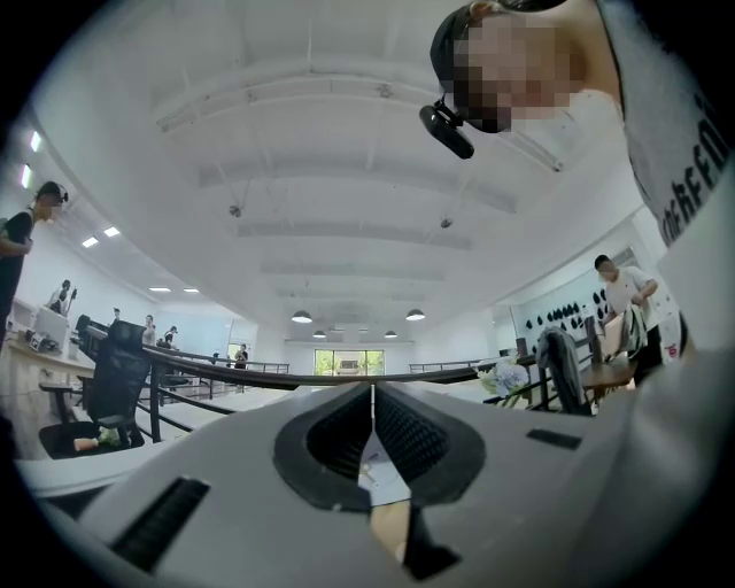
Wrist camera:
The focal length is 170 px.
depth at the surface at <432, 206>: 111.6 in
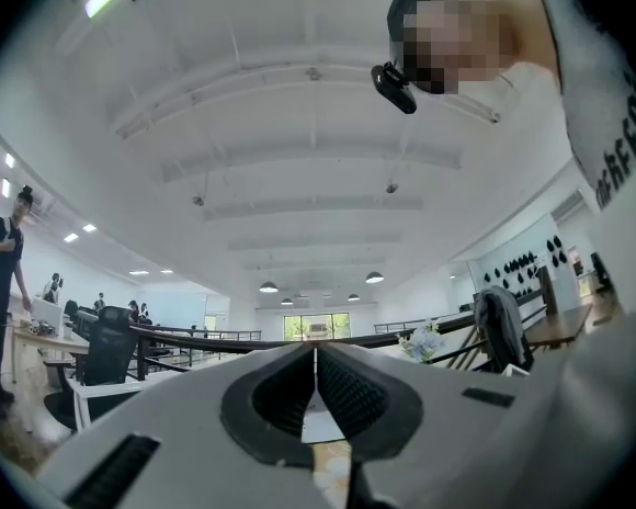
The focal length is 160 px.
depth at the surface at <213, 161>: 90.3 in
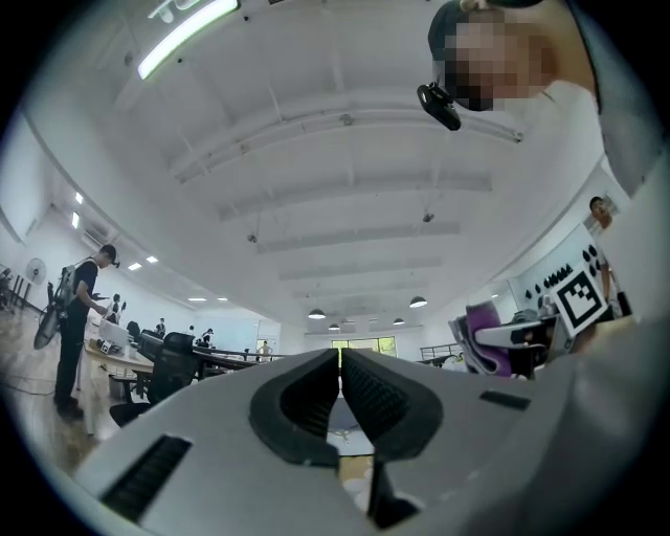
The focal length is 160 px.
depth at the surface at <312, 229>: 140.7 in
